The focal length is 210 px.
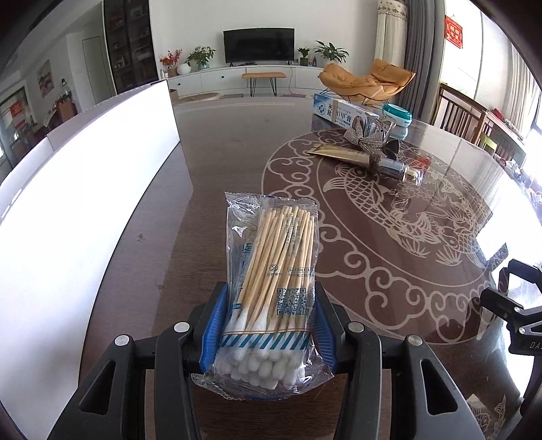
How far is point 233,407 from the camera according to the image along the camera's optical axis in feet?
0.28

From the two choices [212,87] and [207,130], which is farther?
[212,87]

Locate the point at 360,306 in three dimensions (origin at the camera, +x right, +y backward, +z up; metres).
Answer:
(0.062, -0.120, -0.047)

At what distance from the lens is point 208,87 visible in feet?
7.09

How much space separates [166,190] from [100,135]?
0.10 metres

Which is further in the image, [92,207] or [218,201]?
[218,201]

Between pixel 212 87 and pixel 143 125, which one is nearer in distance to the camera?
pixel 143 125

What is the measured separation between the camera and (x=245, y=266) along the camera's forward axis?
0.11 m

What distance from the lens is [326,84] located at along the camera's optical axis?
1.44 m

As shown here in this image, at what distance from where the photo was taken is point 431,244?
0.488ft

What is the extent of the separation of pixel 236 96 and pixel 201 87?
1.794ft

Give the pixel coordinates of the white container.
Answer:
(84, 189)

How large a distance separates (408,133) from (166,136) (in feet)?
1.45

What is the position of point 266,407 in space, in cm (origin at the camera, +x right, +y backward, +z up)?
(0.0, -8.5, -9.3)

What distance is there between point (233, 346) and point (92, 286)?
0.12m

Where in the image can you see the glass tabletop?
[389,270]

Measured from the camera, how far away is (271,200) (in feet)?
0.48

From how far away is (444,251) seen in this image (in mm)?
142

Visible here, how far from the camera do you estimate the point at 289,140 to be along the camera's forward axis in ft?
0.85
